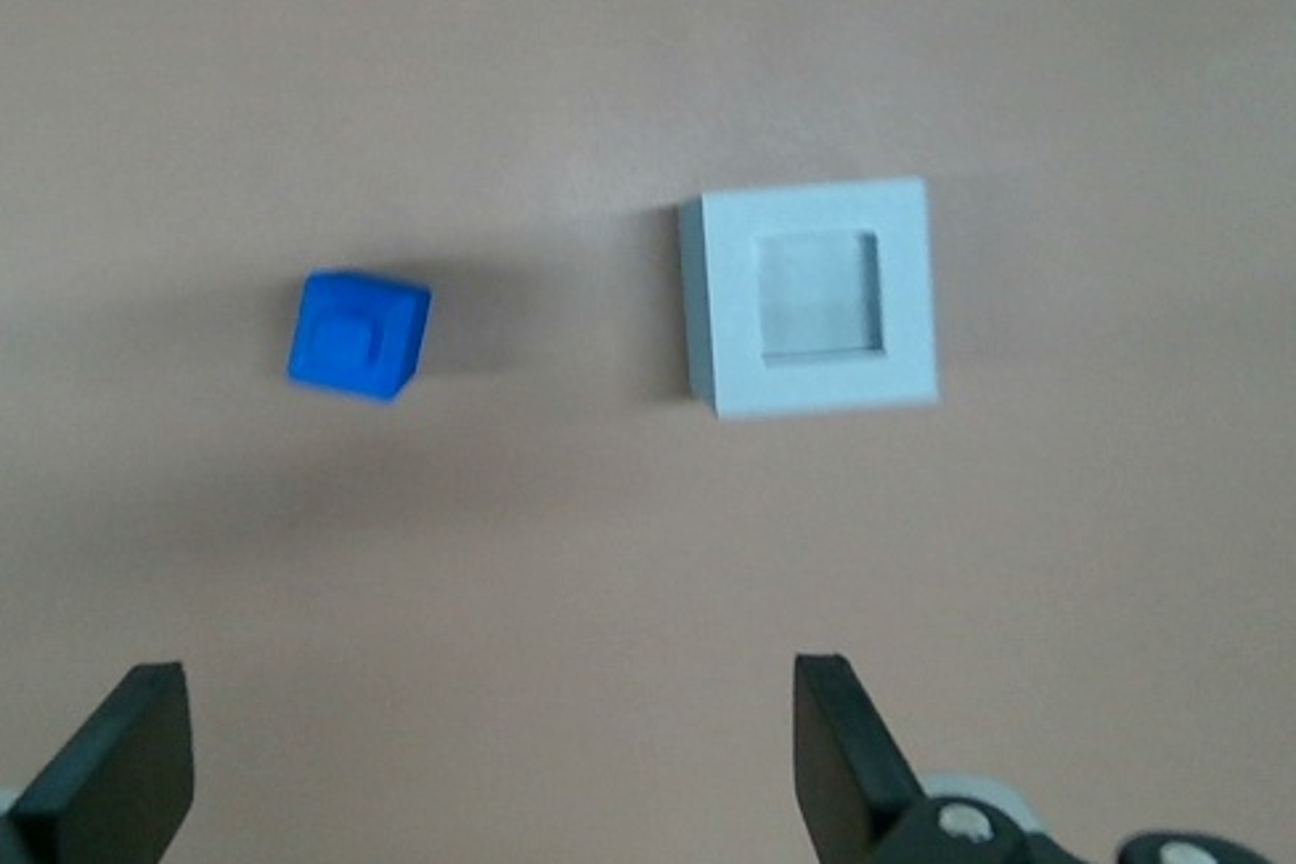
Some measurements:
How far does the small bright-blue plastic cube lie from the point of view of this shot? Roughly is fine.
43 cm.

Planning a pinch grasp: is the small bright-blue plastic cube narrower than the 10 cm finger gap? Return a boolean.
true

